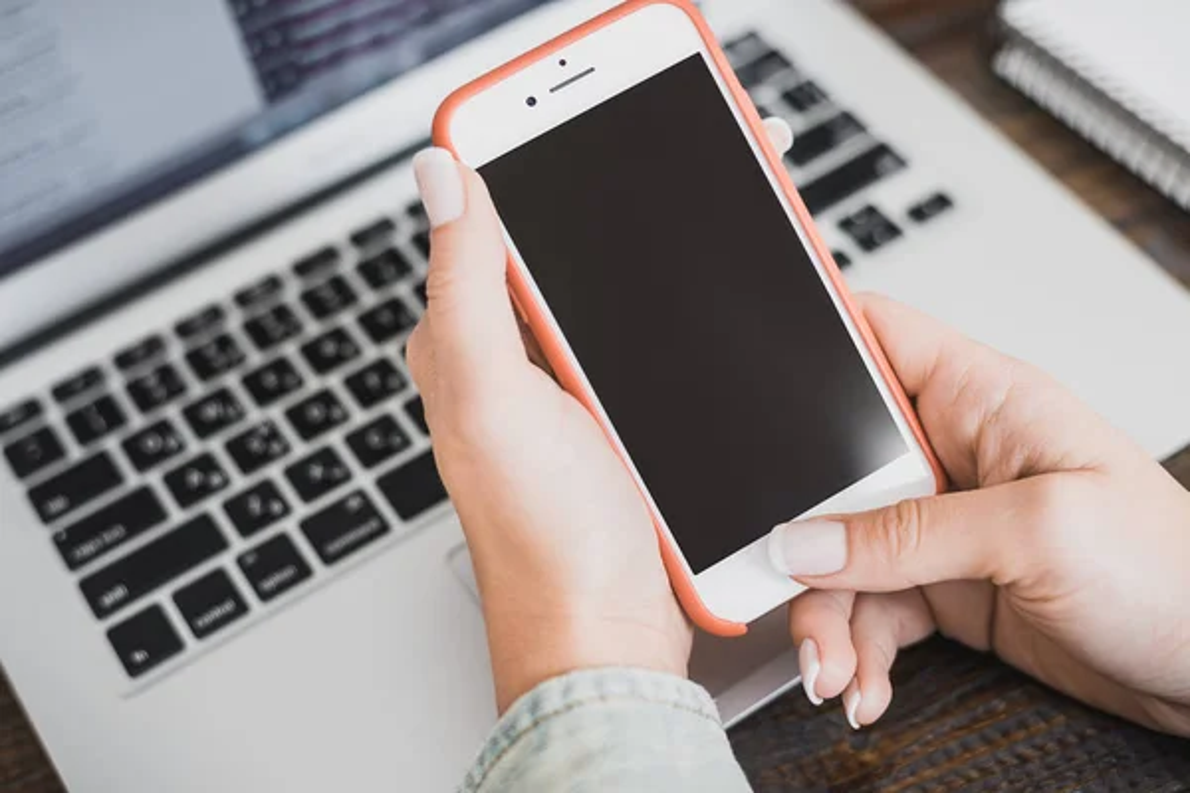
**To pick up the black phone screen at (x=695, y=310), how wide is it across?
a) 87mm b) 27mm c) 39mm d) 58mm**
d)

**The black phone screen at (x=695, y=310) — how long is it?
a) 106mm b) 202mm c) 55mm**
a)

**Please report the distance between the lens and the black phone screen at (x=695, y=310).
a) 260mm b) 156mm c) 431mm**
c)

